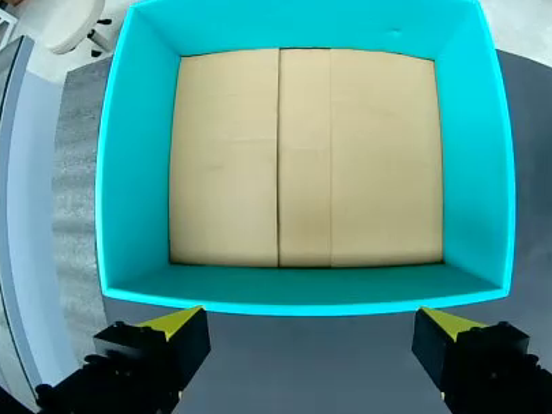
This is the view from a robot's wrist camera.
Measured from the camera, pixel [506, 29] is 30.0 cm away.
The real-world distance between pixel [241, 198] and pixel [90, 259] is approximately 27.7 cm.
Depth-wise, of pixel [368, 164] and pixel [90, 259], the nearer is pixel [368, 164].
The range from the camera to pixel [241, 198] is 34.8 cm.
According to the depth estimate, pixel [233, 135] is 34.9 cm from the camera.
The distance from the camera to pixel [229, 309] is 21.4 cm.
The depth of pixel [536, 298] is 29.9 cm.
